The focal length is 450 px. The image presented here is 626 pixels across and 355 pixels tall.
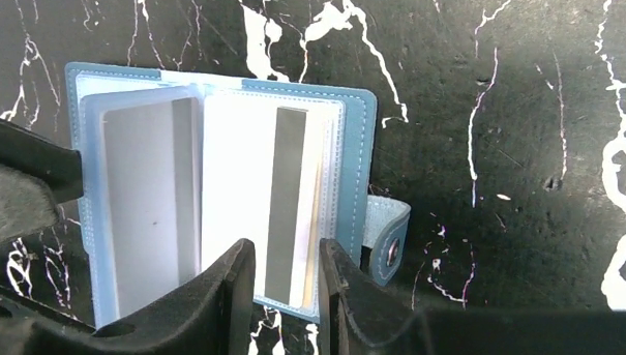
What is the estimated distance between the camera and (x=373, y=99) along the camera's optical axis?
0.554ft

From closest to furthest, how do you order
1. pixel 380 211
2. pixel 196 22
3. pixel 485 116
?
pixel 485 116 → pixel 380 211 → pixel 196 22

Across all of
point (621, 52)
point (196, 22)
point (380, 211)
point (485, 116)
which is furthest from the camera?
point (196, 22)

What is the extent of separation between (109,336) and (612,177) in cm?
14.8

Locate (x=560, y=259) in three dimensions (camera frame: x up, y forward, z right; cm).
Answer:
(-2.8, 15.4, 8.5)

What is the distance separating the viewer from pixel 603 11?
13.3 centimetres

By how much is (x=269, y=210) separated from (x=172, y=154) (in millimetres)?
45

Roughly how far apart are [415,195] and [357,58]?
0.056m

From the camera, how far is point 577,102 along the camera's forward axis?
14.1cm

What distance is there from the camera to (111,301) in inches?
6.81

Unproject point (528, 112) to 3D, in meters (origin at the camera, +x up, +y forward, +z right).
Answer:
(0.021, 0.148, 0.070)

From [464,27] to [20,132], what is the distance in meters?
0.151

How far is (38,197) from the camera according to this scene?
0.390 feet

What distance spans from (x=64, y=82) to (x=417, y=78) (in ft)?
0.624

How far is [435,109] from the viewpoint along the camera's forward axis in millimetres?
161

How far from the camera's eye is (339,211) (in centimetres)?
17.8

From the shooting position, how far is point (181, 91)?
0.578 ft

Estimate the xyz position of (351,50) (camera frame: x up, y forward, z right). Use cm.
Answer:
(4.7, 16.9, 1.4)

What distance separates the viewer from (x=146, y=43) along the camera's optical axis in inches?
8.29

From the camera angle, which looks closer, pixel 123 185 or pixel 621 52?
pixel 621 52

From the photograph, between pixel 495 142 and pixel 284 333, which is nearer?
pixel 495 142
